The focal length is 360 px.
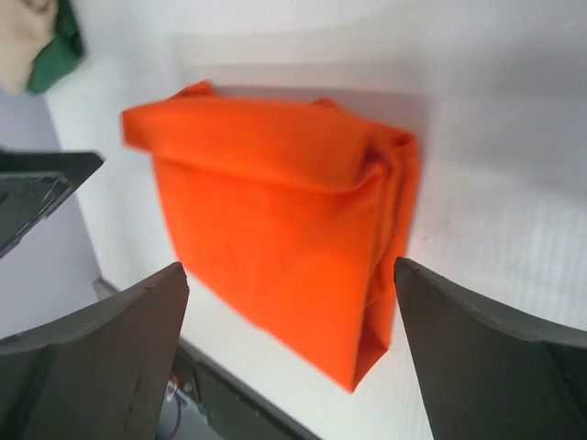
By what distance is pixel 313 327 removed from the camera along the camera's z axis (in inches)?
9.62

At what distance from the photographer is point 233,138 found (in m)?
0.213

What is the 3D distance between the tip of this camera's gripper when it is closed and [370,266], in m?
0.066

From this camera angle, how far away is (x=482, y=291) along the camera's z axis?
0.204m

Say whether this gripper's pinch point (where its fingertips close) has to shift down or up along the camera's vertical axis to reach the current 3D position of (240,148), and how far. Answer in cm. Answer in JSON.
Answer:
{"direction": "up", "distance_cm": 6.2}

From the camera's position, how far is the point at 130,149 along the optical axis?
0.449 meters

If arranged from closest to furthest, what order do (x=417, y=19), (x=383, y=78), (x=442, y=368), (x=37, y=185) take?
(x=442, y=368) < (x=417, y=19) < (x=383, y=78) < (x=37, y=185)

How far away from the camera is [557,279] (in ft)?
0.577

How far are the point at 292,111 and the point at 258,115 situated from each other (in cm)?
2.2

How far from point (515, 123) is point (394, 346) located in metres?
0.171

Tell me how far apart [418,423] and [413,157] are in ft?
0.677

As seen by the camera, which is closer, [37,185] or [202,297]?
[37,185]

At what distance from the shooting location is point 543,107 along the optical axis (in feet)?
0.514

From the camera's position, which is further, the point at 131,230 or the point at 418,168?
the point at 131,230

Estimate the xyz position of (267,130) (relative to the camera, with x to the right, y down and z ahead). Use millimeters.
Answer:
(-15, -51, 192)

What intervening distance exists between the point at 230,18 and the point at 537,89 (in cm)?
20.9

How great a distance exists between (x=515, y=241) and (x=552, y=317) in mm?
44

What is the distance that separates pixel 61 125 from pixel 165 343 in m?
0.626

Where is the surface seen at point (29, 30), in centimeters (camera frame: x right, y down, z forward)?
(-31.8, -23.4, 42.7)

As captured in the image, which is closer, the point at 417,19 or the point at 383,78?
the point at 417,19

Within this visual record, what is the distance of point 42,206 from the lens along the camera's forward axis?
0.745 ft

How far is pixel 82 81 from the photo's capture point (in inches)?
18.90

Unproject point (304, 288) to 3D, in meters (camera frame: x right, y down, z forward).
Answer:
(0.006, 0.042, 0.239)

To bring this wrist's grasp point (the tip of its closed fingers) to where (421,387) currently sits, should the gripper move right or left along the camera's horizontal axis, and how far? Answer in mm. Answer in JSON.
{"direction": "right", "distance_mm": 45}

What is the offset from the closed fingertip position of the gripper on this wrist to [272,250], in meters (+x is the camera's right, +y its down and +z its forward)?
(-0.014, 0.000, 0.099)

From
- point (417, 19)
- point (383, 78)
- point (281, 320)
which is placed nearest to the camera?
point (417, 19)

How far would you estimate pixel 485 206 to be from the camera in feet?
0.614
